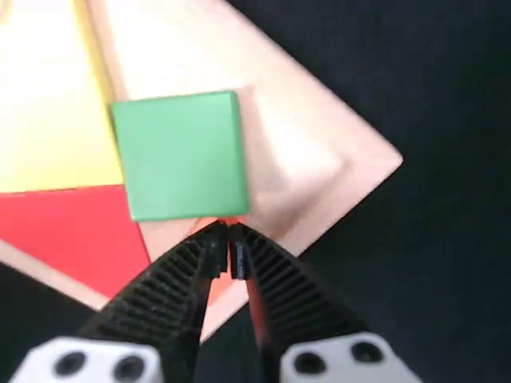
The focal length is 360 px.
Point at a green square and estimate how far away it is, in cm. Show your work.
Location: (180, 155)
Edge pixels: (174, 96), (187, 218)
Span in pixels = sqrt((187 - 174)**2 + (218 - 96)**2) = 123 px
Physical span ~ 4.1 cm
Distance from the camera = focal length * physical span / span in pixels = 360 * 4.1 / 123 = 12.0 cm
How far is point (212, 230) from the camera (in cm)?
12.4
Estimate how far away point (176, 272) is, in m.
0.102
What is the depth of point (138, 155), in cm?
11.8
